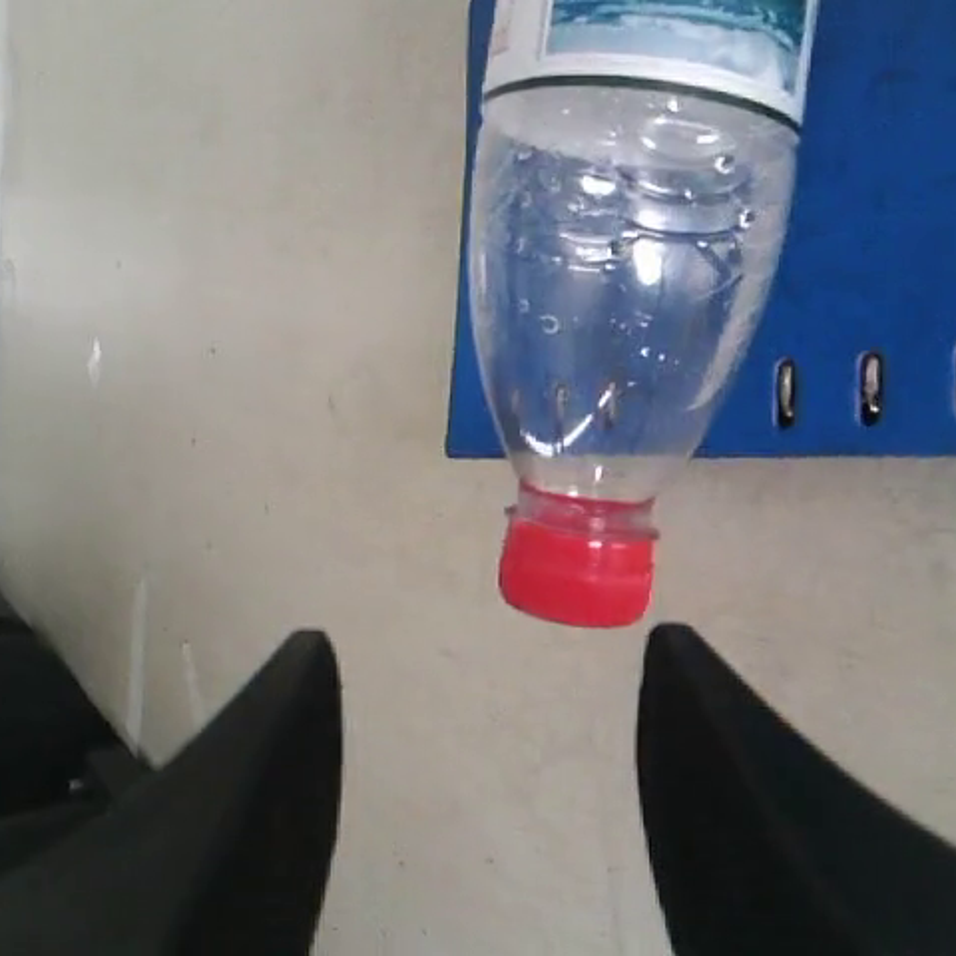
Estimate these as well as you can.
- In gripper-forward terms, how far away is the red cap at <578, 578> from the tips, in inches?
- 2.2 inches
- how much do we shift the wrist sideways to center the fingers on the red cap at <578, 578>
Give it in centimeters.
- 1.8 centimeters right
